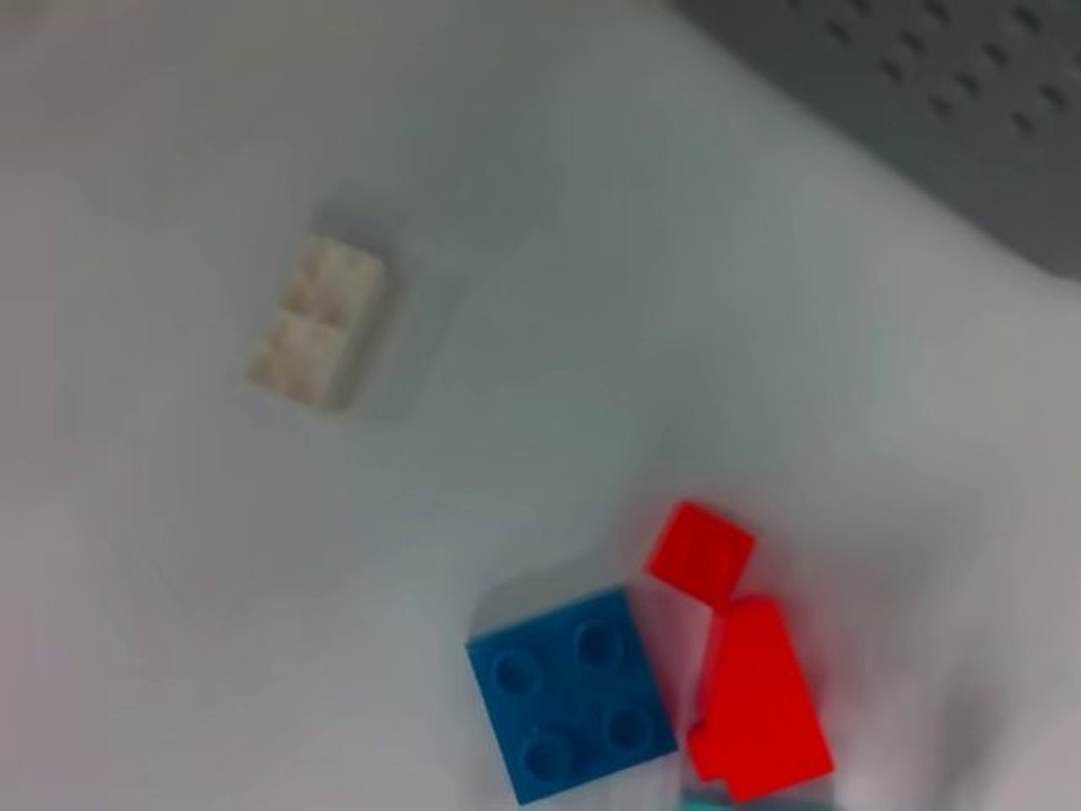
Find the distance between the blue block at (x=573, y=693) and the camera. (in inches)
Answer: 7.3 inches
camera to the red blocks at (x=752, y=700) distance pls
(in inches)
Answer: 7.2 inches
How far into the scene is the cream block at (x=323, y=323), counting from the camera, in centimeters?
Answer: 19.2 centimeters
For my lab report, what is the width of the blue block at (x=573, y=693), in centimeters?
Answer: 3.0 centimeters
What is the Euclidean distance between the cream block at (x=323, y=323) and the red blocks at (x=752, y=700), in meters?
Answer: 0.104 meters
